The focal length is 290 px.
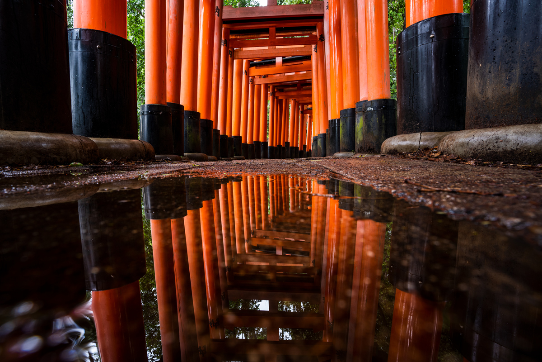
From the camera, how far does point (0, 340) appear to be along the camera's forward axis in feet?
1.06

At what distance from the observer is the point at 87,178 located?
182cm

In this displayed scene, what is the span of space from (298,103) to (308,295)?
29.4m

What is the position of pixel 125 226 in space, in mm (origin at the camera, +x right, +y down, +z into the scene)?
(-405, 126, 812)

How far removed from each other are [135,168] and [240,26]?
10.6 metres

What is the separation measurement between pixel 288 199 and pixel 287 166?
85.5 inches

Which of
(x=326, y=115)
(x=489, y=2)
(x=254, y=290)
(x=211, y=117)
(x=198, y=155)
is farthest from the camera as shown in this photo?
(x=326, y=115)

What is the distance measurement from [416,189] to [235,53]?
563 inches

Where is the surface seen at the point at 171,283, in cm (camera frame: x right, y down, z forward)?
(-18, 19, 53)

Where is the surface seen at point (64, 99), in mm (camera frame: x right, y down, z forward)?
(-1937, -764, 2738)

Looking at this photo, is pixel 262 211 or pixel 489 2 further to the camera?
pixel 489 2

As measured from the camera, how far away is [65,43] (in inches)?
108

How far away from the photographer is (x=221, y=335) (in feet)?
1.34

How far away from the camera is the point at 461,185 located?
1.05m

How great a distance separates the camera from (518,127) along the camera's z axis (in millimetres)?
2078

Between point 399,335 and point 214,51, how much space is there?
11.3 metres

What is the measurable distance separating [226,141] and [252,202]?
11.0 meters

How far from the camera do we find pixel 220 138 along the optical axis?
454 inches

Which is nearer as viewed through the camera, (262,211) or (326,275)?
(326,275)

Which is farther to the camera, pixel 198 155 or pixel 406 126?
pixel 198 155

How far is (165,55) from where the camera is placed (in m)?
5.23

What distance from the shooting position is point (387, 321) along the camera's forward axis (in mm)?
405

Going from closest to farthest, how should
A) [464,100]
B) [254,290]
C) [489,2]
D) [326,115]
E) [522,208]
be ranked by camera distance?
[254,290] < [522,208] < [489,2] < [464,100] < [326,115]
